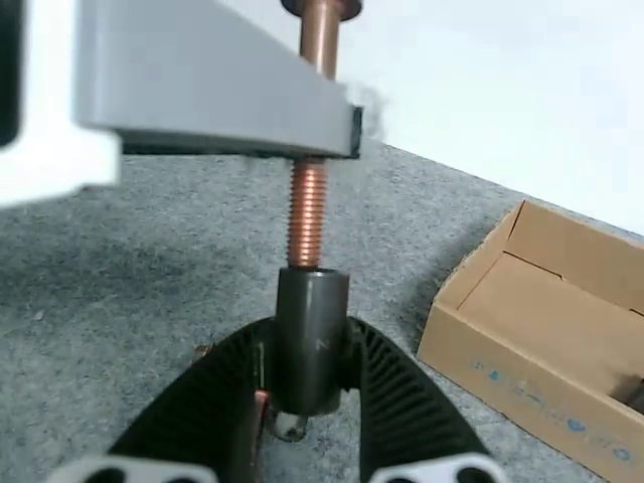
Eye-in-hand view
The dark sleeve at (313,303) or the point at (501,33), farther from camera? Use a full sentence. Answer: Checking the dark sleeve at (313,303) against the point at (501,33), the farther from the camera turns out to be the point at (501,33).
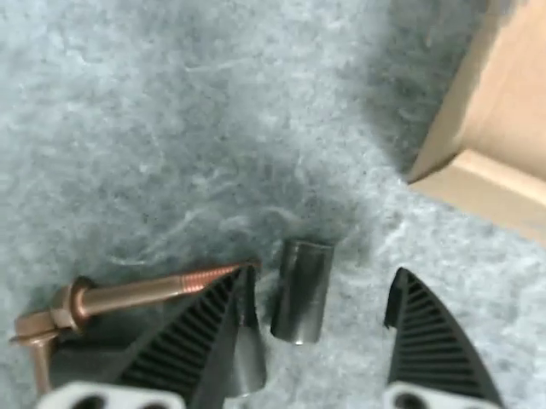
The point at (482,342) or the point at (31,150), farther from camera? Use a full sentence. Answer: Checking the point at (482,342) against the point at (31,150), the farther from the camera turns out to be the point at (31,150).
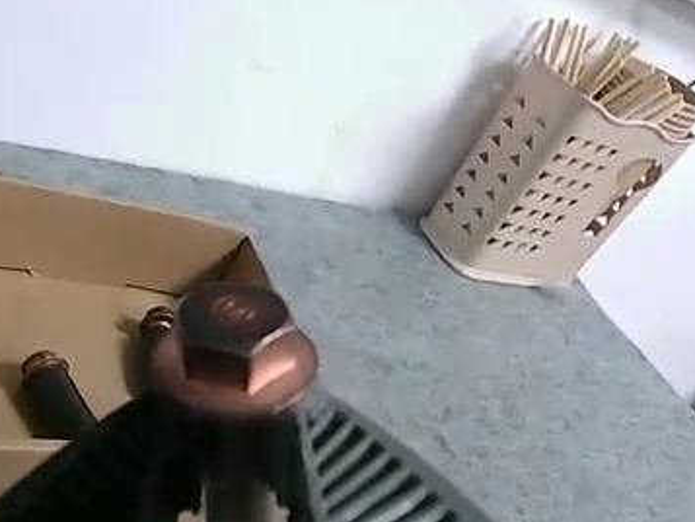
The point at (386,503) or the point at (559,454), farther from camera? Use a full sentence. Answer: Checking the point at (386,503) against the point at (559,454), the farther from the camera turns out to be the point at (559,454).
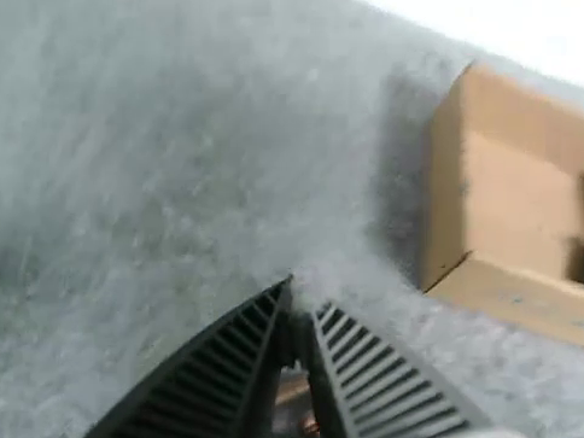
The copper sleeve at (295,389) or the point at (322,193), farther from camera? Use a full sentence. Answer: Checking the copper sleeve at (295,389) against the point at (322,193), the farther from the camera turns out to be the point at (322,193).
